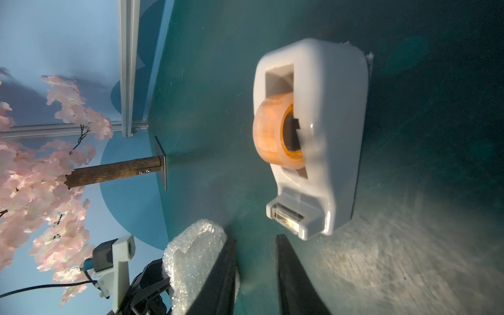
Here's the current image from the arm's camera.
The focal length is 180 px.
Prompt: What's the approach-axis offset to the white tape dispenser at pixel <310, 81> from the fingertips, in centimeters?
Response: 3.0

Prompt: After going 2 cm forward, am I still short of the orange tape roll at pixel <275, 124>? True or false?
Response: True

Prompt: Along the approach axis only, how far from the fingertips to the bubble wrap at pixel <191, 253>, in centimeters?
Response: 10.4

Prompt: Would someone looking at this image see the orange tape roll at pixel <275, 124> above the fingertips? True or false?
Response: True

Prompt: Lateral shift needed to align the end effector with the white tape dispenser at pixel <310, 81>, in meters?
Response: right 0.029

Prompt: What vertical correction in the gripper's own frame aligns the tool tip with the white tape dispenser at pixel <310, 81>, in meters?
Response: up 0.079

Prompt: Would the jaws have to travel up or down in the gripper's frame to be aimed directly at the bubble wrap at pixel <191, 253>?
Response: down

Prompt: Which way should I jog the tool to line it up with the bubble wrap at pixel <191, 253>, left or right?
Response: left

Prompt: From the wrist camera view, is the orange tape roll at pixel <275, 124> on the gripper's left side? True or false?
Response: False

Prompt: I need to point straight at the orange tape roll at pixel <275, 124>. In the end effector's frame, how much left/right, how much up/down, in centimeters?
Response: right 1.3, then up 5.8

